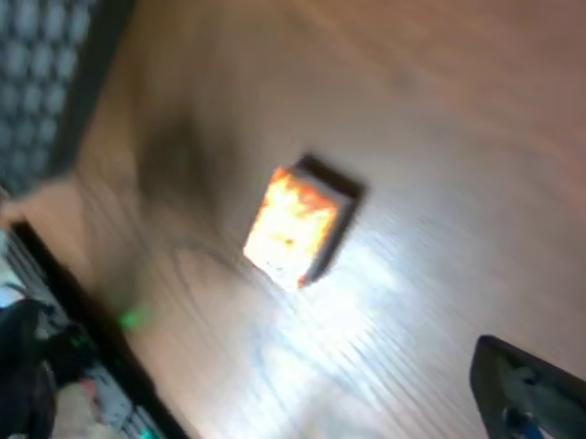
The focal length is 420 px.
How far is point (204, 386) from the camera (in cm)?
40.2
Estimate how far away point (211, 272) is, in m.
0.367
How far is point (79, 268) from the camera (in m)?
0.496
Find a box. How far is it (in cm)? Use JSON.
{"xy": [299, 222], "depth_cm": 27.2}
